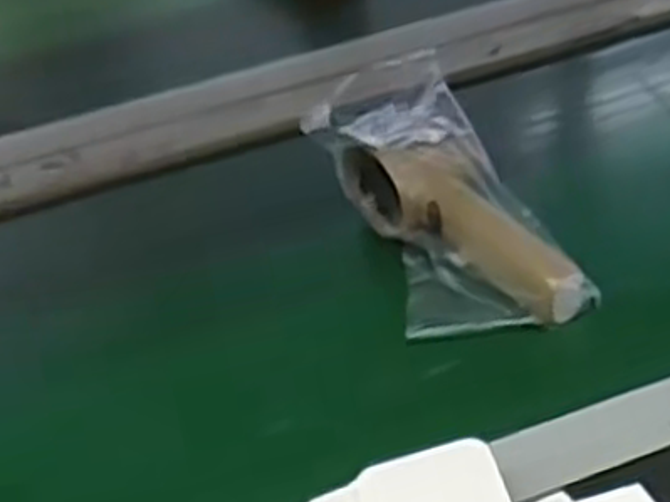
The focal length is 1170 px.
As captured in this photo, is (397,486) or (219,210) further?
(219,210)

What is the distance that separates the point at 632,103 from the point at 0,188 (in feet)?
1.31

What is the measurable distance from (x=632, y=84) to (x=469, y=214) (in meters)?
0.20

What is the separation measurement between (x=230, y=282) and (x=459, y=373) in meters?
0.32

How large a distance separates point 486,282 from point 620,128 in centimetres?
17.4

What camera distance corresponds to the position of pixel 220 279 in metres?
0.89

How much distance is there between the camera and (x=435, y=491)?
1.524 ft

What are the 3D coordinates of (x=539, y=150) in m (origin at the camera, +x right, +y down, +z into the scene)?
(0.125, -0.061, 0.712)

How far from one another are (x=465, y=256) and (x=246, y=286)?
30.4 centimetres

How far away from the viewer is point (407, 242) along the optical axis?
2.122ft

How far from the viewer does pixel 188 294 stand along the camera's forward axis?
0.89 meters

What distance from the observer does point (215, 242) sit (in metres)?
0.89

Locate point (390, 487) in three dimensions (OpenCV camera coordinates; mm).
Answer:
(22, 96, 469)

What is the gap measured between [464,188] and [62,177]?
0.28 meters

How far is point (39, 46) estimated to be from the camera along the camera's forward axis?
46.44 inches

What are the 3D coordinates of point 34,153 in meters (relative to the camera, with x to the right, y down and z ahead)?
(-0.191, -0.062, 0.778)

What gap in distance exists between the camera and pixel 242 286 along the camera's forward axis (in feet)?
2.92

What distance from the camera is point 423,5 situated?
1.27 meters

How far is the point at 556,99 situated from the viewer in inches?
29.47
